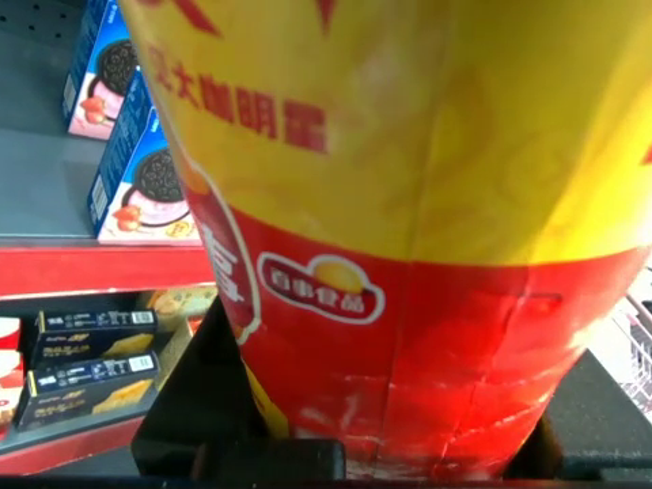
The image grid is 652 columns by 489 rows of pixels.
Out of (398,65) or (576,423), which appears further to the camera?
(576,423)

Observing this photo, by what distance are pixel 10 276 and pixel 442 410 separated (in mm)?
343

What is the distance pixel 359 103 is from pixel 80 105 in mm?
423

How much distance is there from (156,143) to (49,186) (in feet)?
0.398

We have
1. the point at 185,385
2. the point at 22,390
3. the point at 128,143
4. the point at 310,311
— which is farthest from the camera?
the point at 22,390

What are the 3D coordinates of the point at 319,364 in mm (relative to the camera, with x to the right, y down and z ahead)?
(-1, 17, 62)

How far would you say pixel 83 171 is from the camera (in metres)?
0.384

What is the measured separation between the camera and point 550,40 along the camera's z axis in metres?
0.033

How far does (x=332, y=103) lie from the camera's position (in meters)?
0.039

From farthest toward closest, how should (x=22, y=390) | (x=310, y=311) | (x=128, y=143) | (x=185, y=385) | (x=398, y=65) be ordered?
(x=22, y=390)
(x=128, y=143)
(x=185, y=385)
(x=310, y=311)
(x=398, y=65)

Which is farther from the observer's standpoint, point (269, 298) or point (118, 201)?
point (118, 201)

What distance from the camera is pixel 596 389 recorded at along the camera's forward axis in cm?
8.0

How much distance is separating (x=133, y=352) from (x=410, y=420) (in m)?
0.704

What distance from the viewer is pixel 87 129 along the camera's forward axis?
0.404m

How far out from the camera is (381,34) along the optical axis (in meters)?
0.035

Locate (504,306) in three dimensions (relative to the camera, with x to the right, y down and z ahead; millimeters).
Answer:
(20, 7, 50)

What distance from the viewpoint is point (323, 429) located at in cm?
7.1

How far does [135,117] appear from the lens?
29.7 centimetres

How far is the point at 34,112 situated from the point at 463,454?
454 millimetres

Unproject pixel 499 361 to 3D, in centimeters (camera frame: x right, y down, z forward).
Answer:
(2.2, 1.5, 5.6)

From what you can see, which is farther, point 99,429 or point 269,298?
point 99,429

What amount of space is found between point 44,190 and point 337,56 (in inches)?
15.14

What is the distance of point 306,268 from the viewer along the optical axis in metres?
0.051
